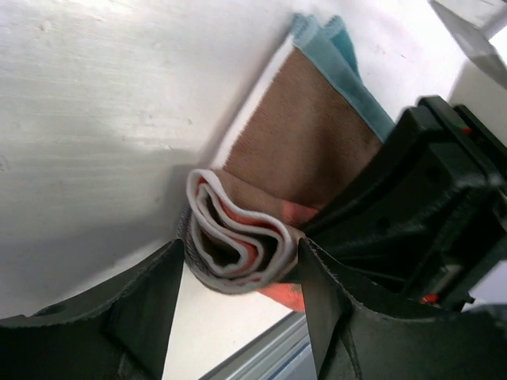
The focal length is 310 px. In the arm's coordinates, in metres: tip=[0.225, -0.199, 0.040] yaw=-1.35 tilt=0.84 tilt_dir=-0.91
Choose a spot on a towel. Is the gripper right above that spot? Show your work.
Towel: pixel (309, 127)
Spot straight below the gripper: (241, 243)
Gap right in the image: about 0.080 m
Gap up in the image: about 0.034 m
Image right, in the arm's axes = (cos(yaw), sin(yaw)) = (cos(-1.35), sin(-1.35)) = (0.219, -0.976)
Image up, in the arm's axes = (-sin(yaw), cos(yaw)) = (0.976, 0.219)
Move = gap right * image right + gap up * image up = 0.080 * (0.219, -0.976) + 0.034 * (0.976, 0.219) = (0.051, -0.071) m
Target = tip + move = (0.225, -0.199) + (0.051, -0.071) = (0.276, -0.270) m
Distance to move = sqrt(0.051^2 + (-0.071)^2) = 0.087 m
Lined up (within 0.02 m)? 0.087 >= 0.02, so no
